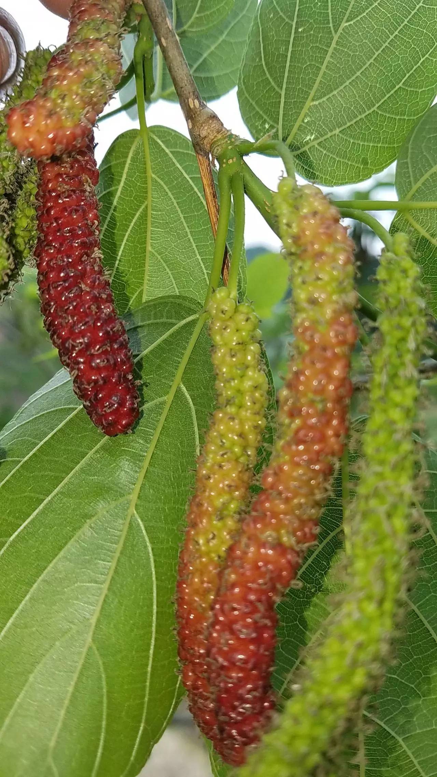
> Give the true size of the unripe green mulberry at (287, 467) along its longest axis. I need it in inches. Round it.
Best guess, 3 in.
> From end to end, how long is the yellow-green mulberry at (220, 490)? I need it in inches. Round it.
3 in.
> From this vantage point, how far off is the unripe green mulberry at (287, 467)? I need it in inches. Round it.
6 in.
